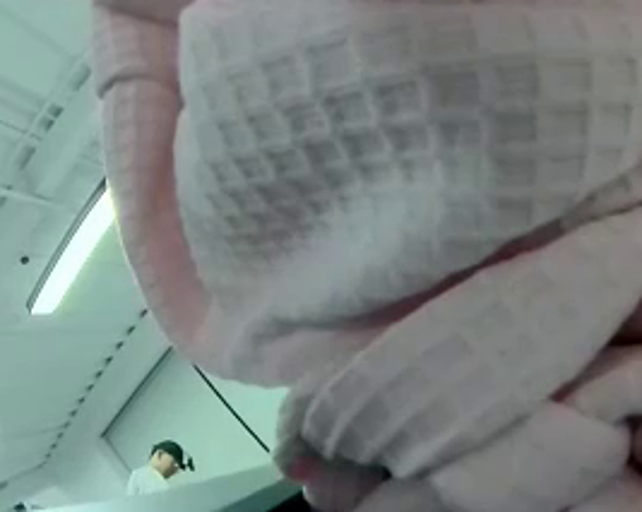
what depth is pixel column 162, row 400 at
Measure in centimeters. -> about 390 cm
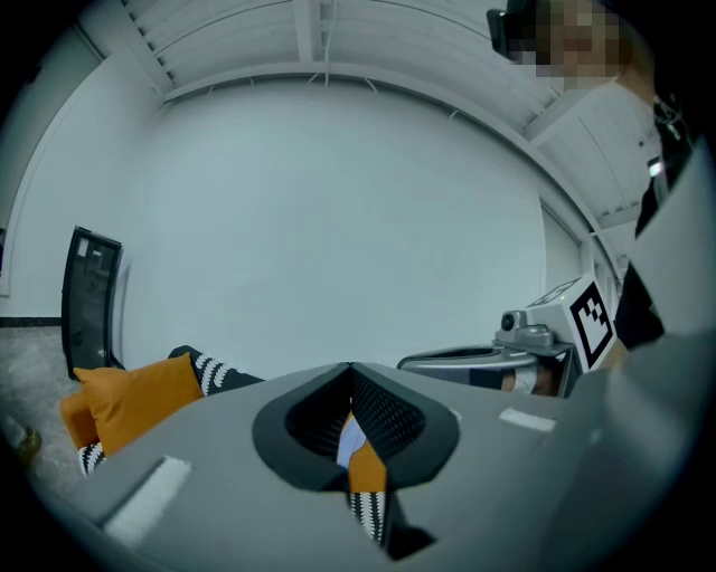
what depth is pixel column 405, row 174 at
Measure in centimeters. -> about 81 cm
